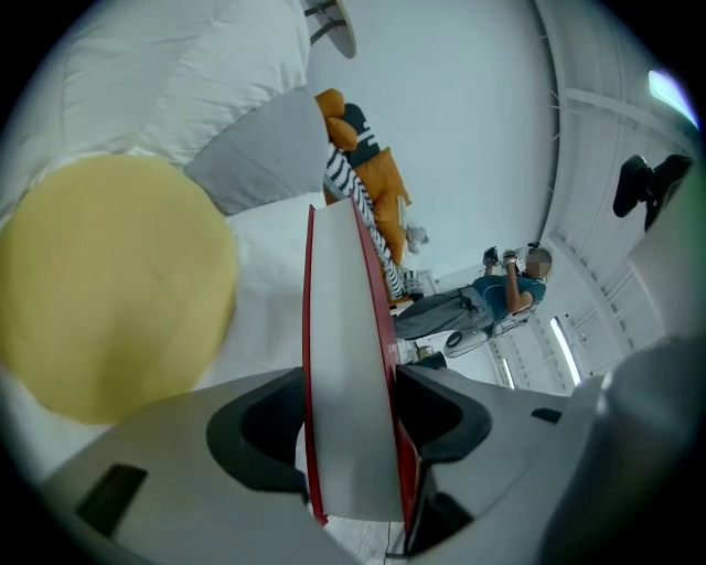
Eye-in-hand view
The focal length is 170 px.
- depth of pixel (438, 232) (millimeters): 1813
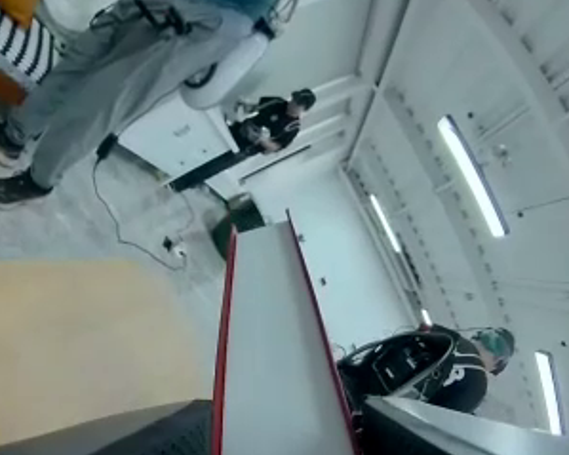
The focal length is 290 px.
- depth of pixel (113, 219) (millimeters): 1677
